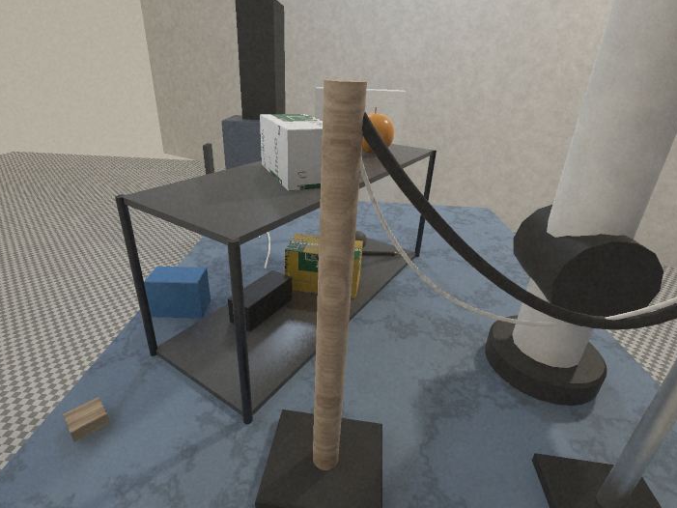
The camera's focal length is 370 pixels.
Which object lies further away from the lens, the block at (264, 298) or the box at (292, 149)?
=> the block
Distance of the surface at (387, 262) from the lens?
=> 73.4 cm
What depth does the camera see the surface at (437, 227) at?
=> 23.9 cm
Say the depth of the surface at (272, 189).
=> 43.1 cm
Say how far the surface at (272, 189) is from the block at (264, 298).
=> 17.6 cm
